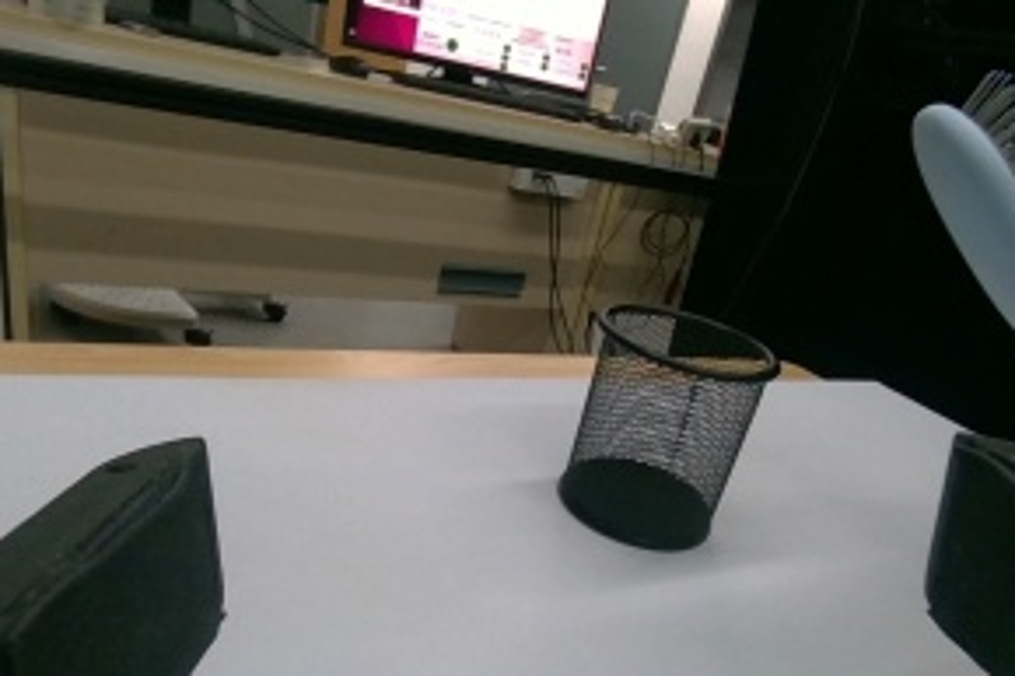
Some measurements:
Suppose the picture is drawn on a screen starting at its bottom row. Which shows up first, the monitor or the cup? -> the cup
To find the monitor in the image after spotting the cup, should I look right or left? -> left
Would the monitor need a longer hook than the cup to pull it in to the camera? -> yes
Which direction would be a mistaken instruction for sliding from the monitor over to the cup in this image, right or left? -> left
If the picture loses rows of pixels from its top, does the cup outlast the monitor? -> yes
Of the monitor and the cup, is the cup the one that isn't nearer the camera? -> no
